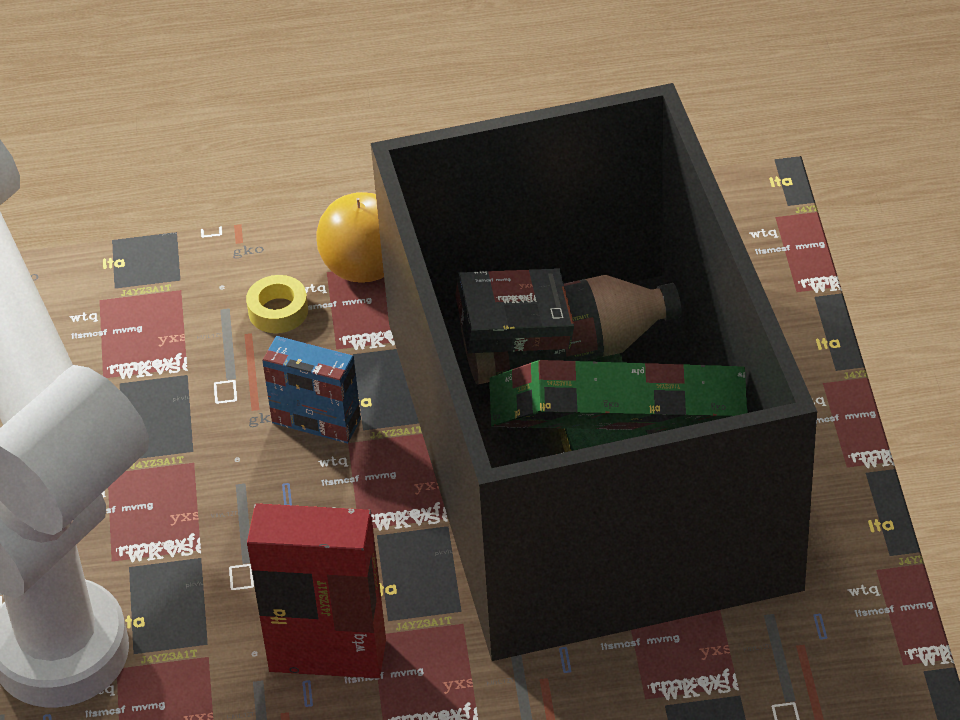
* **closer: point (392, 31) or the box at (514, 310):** box at (514, 310)
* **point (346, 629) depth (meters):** 2.12
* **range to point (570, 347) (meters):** 2.29
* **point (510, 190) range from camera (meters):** 2.32
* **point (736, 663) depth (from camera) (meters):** 2.16
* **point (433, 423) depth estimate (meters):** 2.23
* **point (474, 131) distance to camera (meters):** 2.27
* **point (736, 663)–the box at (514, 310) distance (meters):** 0.34
